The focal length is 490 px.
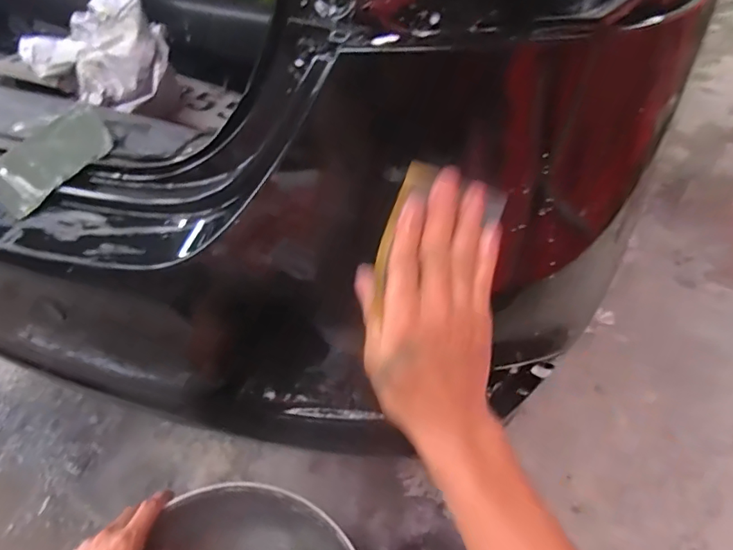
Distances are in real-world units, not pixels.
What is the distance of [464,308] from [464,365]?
1.58 inches

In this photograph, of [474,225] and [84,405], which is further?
[84,405]

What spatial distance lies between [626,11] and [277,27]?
25.5 centimetres

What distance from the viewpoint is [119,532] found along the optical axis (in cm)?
48.0

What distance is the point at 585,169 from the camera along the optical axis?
1.409 ft

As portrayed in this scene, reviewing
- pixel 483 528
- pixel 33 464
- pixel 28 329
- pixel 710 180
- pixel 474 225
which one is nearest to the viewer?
pixel 483 528

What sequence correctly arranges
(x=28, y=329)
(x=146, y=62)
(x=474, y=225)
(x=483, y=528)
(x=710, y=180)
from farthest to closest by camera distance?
(x=710, y=180)
(x=28, y=329)
(x=146, y=62)
(x=474, y=225)
(x=483, y=528)

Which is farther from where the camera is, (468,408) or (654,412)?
(654,412)

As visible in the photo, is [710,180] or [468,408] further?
[710,180]

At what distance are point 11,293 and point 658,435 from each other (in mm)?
1368

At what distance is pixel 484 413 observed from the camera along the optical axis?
0.348 metres

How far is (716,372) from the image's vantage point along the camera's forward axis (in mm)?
1217

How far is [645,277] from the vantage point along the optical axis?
1.346m

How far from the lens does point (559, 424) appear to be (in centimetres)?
106.7

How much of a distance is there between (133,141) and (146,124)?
29mm

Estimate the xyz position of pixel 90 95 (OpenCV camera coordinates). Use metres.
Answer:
(-0.325, -0.211, 0.546)

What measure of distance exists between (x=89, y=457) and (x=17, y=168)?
2.324 ft

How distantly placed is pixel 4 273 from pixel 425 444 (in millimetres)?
1017

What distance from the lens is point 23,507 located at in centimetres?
84.5

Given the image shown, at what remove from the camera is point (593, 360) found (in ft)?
4.103

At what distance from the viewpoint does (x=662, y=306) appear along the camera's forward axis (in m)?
1.317

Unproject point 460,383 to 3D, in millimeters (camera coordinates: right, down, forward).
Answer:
(64, 75, 343)

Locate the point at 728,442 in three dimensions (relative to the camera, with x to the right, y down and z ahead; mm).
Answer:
(711, 331, 1027)
